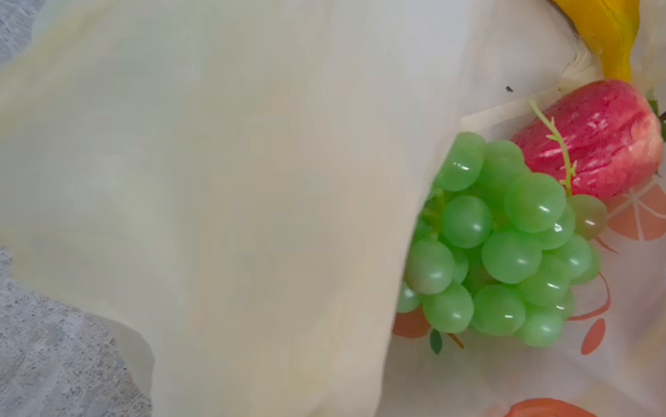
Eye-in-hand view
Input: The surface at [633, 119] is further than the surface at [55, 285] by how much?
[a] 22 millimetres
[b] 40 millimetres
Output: [b] 40 millimetres
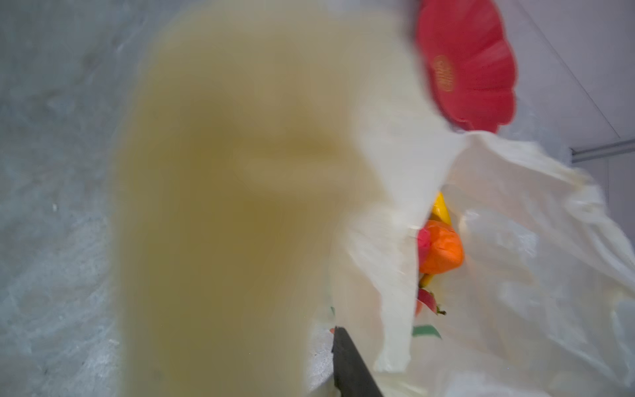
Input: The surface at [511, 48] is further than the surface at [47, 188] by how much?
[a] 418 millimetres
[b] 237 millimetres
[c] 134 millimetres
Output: [b] 237 millimetres
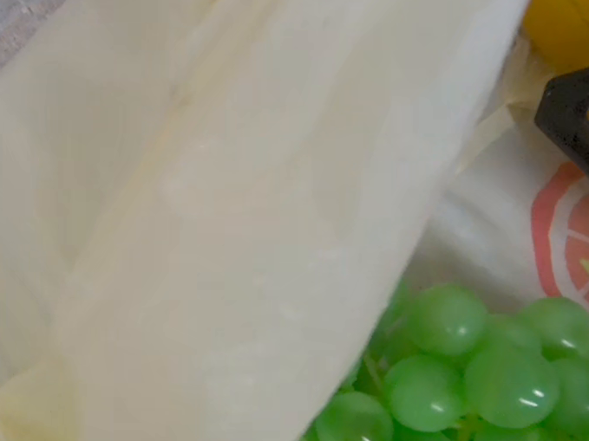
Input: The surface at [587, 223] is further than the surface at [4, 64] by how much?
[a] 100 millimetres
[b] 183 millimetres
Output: [a] 100 millimetres
